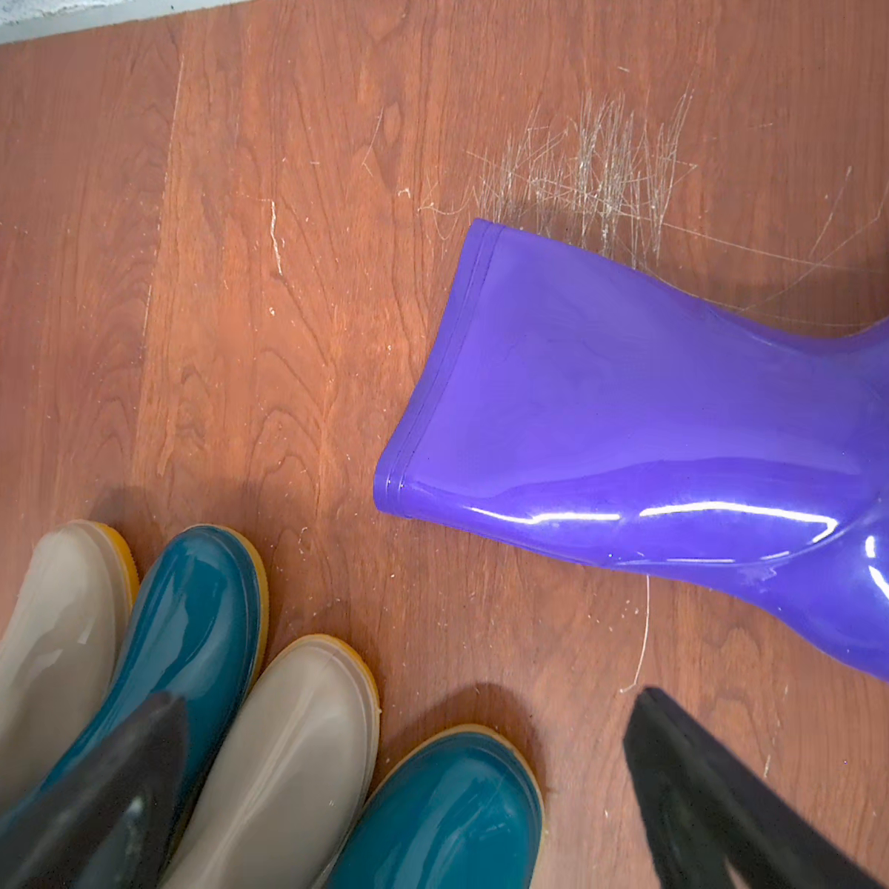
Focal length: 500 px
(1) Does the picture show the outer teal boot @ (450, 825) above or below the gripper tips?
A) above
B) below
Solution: B
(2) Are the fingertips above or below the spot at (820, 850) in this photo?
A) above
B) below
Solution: A
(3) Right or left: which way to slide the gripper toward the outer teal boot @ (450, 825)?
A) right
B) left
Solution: A
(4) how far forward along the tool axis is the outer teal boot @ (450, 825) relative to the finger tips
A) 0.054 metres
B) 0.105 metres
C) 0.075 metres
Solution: C
